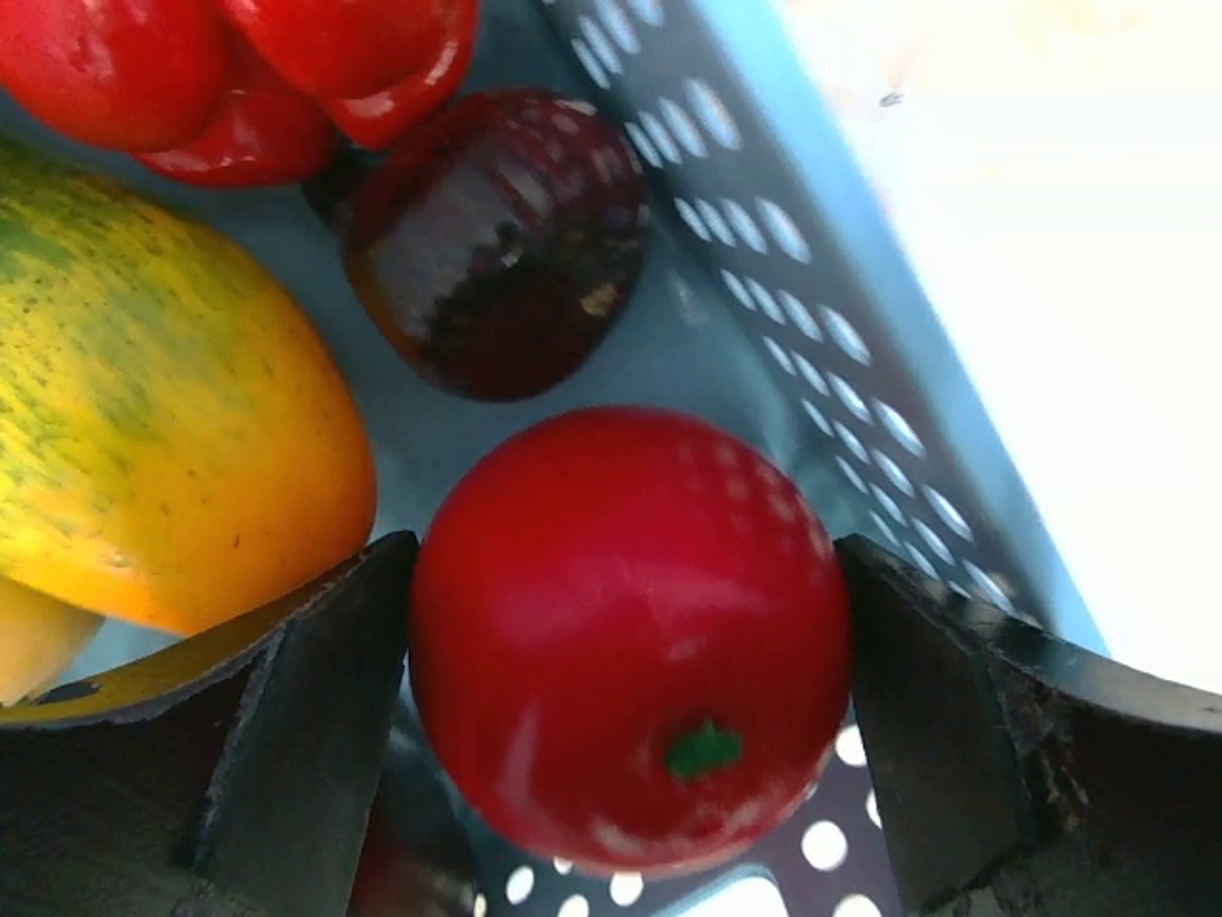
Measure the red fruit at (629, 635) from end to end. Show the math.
Actual size ≈ 6.9 cm
Opposite edges: (629, 407), (629, 868)
Size in the image = 868 - 407 = 461 px
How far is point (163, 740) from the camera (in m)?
0.07
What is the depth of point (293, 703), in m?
0.10
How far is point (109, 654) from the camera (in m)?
0.17
